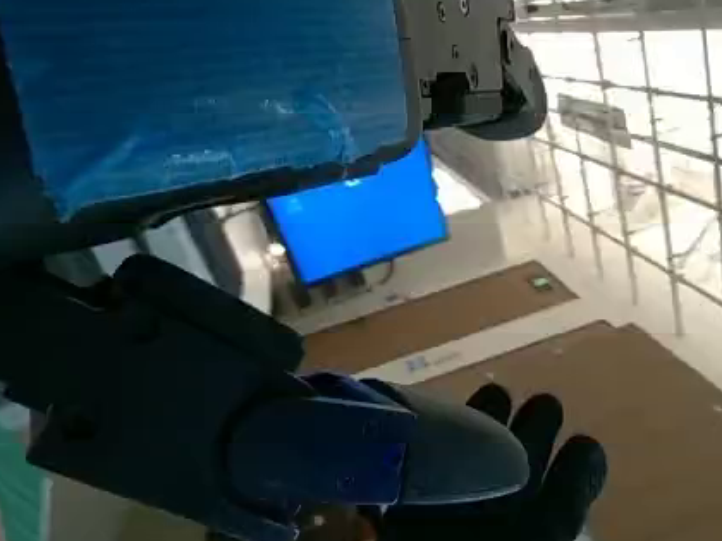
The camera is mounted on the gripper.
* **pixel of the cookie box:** Not in view.
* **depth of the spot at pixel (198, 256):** 3.5 ft.
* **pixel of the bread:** Bread not visible.
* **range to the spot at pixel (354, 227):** 4.5 ft.
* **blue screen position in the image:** (365, 218)
